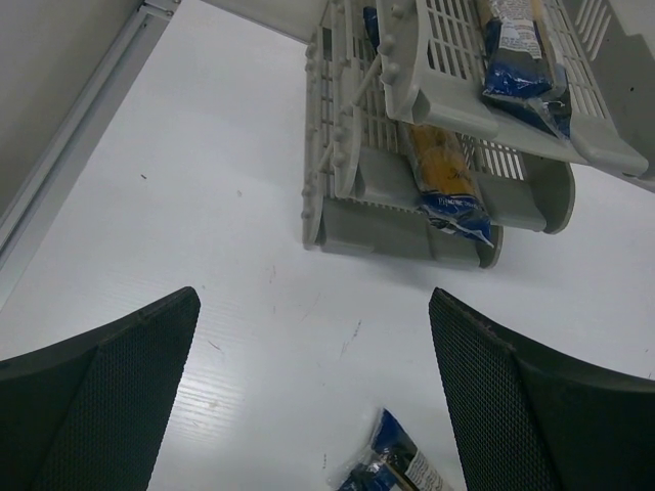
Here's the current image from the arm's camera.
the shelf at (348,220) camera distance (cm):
47.2
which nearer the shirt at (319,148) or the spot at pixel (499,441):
No shirt visible
